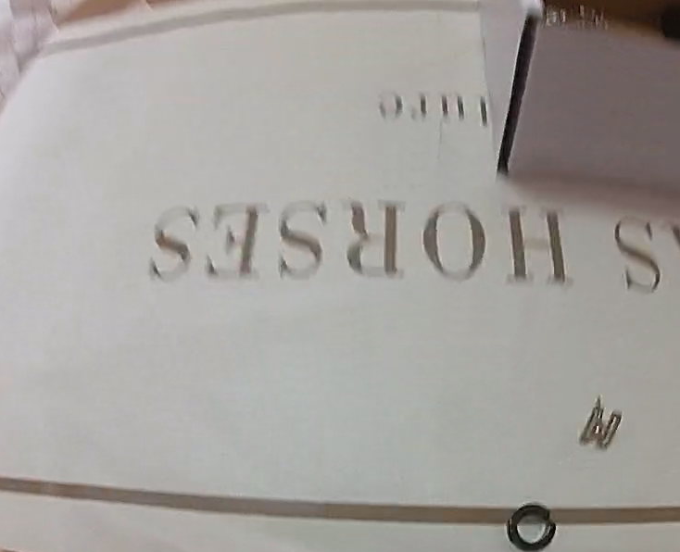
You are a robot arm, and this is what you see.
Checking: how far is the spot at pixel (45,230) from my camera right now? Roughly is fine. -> 21 cm
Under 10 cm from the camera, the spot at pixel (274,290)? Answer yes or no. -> No
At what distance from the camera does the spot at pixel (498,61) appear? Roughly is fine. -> 19 cm
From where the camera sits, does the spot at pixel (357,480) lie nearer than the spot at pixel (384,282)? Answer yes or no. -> Yes
